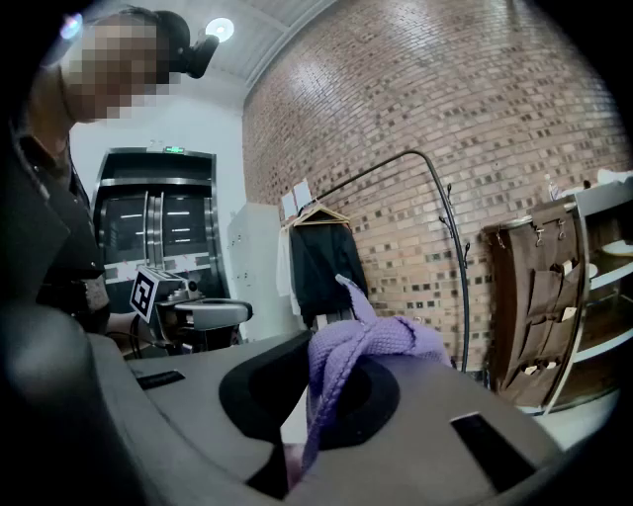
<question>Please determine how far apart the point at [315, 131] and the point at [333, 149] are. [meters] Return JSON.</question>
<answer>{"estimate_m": 0.373}</answer>
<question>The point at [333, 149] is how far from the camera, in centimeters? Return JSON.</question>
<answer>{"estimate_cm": 116.8}</answer>
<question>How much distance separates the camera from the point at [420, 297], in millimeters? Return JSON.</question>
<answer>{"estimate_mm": 866}</answer>
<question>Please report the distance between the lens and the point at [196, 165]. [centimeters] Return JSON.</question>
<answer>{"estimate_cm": 191.2}</answer>
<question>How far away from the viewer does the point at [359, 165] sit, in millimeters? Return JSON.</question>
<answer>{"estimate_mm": 1043}</answer>
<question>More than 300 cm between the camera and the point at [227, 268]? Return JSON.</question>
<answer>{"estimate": false}</answer>
